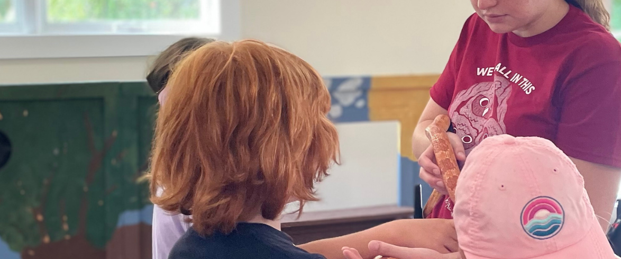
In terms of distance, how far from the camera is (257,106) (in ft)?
3.63

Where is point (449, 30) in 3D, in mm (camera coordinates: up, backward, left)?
(422, -3870, -593)

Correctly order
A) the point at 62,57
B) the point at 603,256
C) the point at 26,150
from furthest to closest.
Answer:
1. the point at 62,57
2. the point at 26,150
3. the point at 603,256

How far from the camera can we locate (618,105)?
1.23 m

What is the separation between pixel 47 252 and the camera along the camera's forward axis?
103 inches

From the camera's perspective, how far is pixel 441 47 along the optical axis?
3876mm

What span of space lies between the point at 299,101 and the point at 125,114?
1.56 meters

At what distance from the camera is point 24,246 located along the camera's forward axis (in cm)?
262

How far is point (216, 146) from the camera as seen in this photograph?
1.11 metres

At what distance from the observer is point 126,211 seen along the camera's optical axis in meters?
2.62

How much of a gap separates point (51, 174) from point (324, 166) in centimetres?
162

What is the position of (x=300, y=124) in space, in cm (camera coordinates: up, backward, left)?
(1, -112, 1)

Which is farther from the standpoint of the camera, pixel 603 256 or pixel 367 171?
pixel 367 171

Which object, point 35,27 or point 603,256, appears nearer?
point 603,256

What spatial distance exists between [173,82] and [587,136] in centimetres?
55

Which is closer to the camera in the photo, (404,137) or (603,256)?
(603,256)

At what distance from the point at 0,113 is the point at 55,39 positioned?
101 cm

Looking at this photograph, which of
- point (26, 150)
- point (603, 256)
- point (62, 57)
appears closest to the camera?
point (603, 256)

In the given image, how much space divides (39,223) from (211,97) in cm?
166

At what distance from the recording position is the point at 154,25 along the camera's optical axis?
12.1 ft

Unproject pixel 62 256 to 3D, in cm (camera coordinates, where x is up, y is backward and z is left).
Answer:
(-35, -261, 68)

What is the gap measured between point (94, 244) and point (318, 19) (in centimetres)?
149

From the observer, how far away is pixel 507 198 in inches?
42.9
